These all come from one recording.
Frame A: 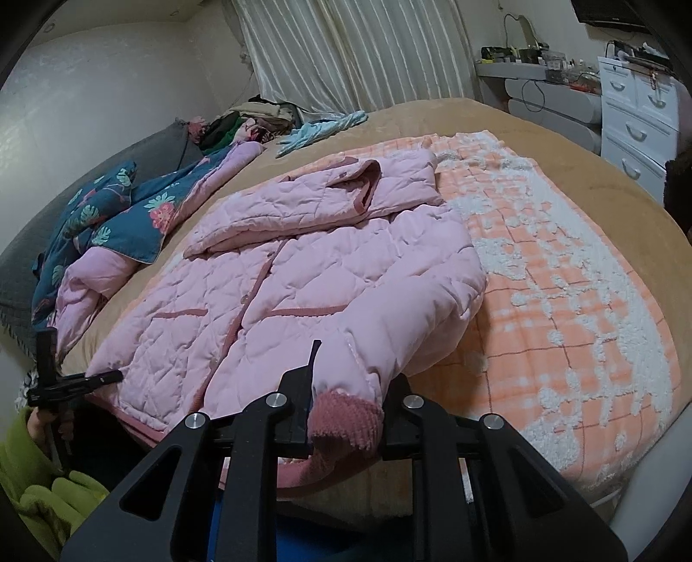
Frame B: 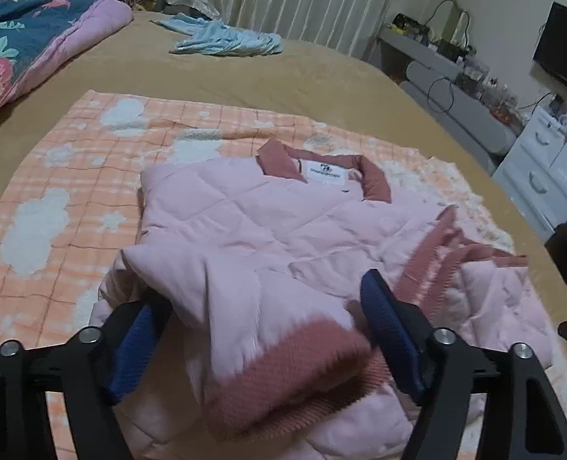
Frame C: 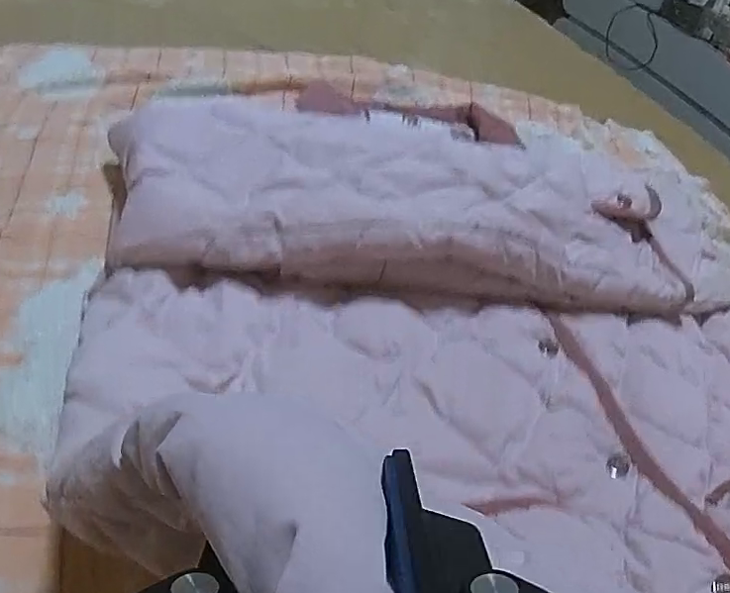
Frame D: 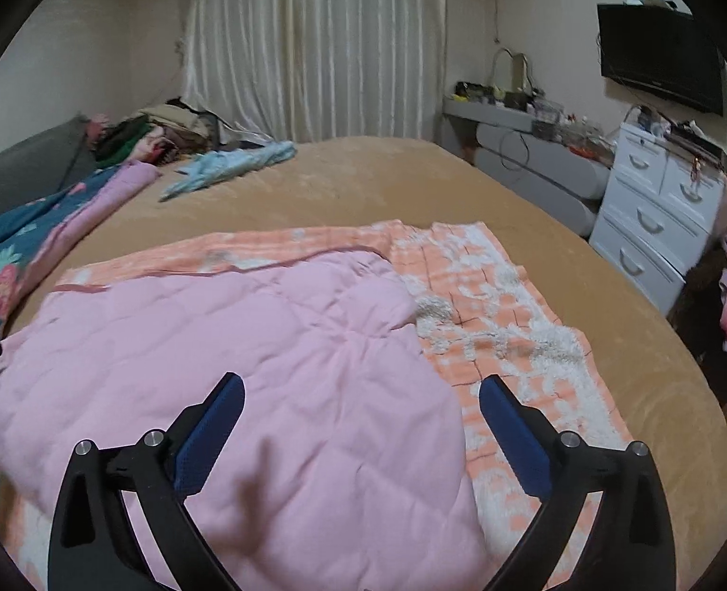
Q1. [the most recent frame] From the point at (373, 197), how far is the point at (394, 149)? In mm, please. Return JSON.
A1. {"value_mm": 613}

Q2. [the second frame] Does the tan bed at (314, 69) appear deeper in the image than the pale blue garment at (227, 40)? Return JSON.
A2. {"value": true}

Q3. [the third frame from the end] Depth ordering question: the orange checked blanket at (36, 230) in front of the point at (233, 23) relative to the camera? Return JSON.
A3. {"value": true}

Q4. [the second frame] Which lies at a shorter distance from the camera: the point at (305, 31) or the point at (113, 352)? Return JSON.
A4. {"value": "point at (113, 352)"}

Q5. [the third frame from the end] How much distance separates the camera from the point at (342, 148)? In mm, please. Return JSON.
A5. {"value_mm": 620}

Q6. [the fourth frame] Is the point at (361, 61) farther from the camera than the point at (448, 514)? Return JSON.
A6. {"value": true}

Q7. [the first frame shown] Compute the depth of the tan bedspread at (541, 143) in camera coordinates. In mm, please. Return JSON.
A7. {"value_mm": 480}

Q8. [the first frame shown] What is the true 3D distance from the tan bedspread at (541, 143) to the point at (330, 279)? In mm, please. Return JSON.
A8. {"value_mm": 672}

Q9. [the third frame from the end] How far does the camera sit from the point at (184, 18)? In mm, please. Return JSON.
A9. {"value_mm": 1096}

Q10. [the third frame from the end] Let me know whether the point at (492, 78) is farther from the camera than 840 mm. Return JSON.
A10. {"value": true}

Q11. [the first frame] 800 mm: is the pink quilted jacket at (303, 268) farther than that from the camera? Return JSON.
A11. {"value": false}

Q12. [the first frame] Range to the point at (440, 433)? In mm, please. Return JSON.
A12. {"value_mm": 61}

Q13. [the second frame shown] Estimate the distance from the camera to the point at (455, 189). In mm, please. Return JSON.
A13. {"value_mm": 679}

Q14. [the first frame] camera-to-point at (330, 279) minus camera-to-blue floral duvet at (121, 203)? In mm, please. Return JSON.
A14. {"value_mm": -514}

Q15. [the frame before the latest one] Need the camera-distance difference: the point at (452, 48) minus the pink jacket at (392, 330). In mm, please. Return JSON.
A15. {"value_mm": 641}

